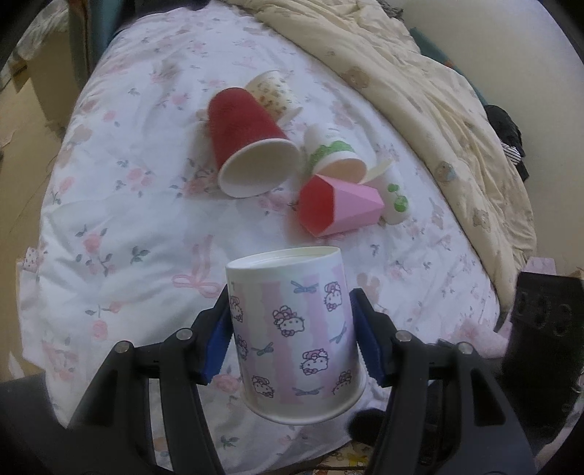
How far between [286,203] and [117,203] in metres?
0.195

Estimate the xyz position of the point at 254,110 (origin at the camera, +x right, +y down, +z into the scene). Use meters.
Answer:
(-0.041, -0.128, 0.206)

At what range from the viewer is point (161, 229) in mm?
193

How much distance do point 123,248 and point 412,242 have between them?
1.299ft

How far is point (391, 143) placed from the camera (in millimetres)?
391

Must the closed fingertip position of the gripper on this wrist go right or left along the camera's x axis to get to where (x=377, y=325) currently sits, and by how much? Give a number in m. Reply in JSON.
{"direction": "right", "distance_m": 0.035}

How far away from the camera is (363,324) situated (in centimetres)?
8.6

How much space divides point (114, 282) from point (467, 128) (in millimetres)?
892

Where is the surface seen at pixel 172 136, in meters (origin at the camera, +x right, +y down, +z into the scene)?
(-0.149, -0.120, 0.227)

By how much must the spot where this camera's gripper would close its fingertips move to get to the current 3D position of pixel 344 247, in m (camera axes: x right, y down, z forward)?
(0.064, -0.018, 0.148)

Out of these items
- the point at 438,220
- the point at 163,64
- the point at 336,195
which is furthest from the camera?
the point at 438,220

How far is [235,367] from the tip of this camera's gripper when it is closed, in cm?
11.4

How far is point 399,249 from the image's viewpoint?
1.057 ft

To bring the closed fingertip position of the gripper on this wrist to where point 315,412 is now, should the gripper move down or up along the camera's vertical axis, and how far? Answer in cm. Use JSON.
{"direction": "down", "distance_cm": 3.8}

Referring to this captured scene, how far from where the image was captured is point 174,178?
0.214 m

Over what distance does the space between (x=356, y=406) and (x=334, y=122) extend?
0.440 meters

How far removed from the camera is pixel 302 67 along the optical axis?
396mm

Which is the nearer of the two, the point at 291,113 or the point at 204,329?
the point at 204,329

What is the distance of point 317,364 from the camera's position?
2.90 inches

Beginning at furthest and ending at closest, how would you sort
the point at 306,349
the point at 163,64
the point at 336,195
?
the point at 163,64 → the point at 336,195 → the point at 306,349

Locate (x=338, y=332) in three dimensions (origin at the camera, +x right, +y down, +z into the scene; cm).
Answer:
(1.7, 3.7, 7.9)

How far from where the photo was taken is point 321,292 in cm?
7.8

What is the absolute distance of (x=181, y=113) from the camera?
241mm

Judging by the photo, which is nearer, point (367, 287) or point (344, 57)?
point (367, 287)

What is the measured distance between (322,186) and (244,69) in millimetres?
291

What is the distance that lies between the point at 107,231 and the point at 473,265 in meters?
0.631

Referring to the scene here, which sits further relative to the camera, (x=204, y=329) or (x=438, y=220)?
(x=438, y=220)
